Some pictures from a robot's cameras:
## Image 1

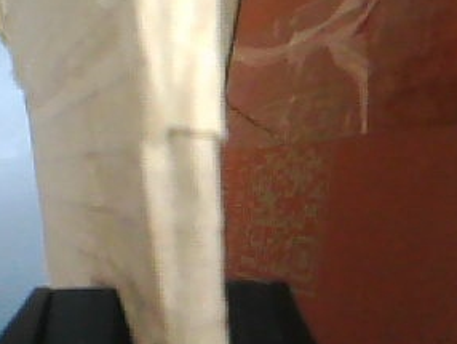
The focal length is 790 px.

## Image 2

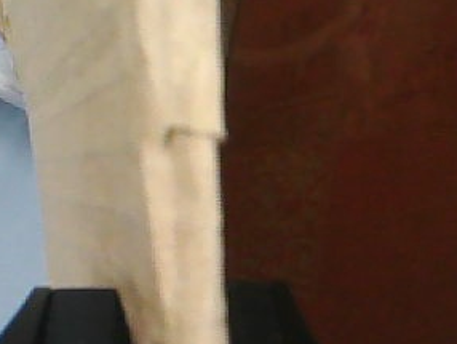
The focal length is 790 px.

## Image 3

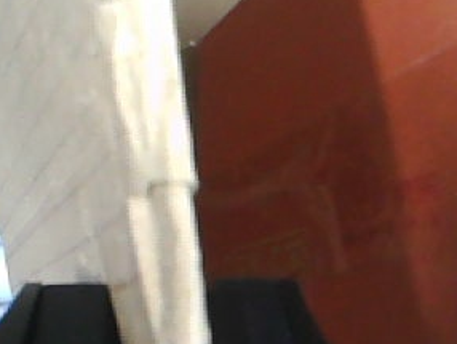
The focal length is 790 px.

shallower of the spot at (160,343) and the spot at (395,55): the spot at (160,343)
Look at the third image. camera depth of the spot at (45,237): 5.1 inches
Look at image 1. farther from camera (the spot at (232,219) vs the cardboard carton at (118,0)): the spot at (232,219)
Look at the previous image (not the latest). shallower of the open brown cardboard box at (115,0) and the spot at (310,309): the open brown cardboard box at (115,0)
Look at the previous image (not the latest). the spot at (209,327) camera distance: 3.2 inches
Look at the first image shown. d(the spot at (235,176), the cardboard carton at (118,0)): 6.7 inches
